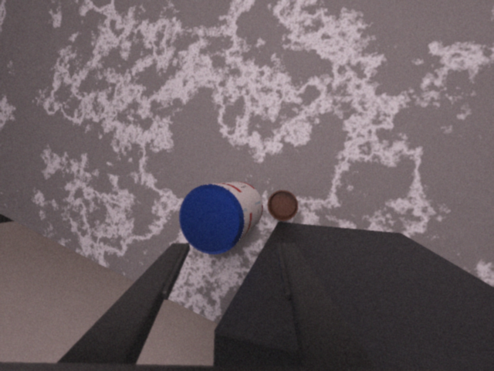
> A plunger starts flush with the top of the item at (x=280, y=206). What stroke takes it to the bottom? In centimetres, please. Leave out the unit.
1.5
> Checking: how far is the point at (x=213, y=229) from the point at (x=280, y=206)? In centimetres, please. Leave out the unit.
12.0
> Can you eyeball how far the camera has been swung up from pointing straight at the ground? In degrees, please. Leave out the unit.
15
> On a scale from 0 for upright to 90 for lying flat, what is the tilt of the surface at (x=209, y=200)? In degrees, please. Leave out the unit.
90
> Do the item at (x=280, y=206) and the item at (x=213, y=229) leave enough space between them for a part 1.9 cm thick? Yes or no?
no
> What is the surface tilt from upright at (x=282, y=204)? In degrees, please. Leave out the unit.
90
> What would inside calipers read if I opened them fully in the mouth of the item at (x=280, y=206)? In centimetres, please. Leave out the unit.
3.8
